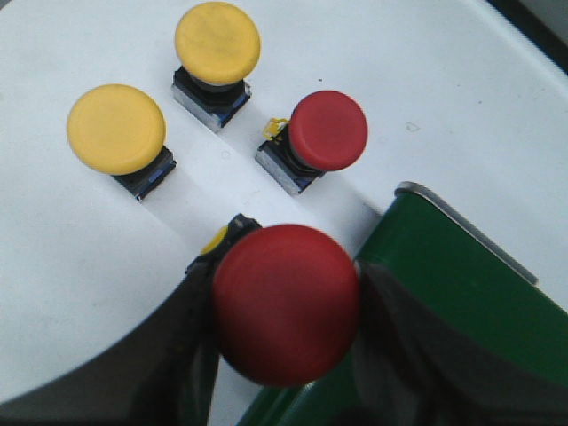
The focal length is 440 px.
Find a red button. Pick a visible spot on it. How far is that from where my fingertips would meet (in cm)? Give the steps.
Where the fingertips would meet: at (283, 319), depth: about 11.6 cm
Red button: at (287, 283), depth: about 10.8 cm
Ahead = object depth - fingertip depth = 10.8 - 11.6 = -0.8 cm
Right of the fingertips: about 0.1 cm
Down from the fingertips: about -1.1 cm
Total distance = sqrt(ahead^2 + right^2 + down^2) = sqrt((-0.8)^2 + 0.1^2 + (-1.1)^2) = 1.4 cm
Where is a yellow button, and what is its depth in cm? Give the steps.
Location: (115, 122)
Opposite edges: (116, 84), (116, 174)
Size in the image = 174 - 84 = 90 px
True size: about 3.8 cm
Distance = focal length * true size / size in the image = 440 * 3.8 / 90 = 18.6 cm
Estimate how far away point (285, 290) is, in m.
0.107
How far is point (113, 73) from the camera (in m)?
0.258
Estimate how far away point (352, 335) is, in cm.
11.1
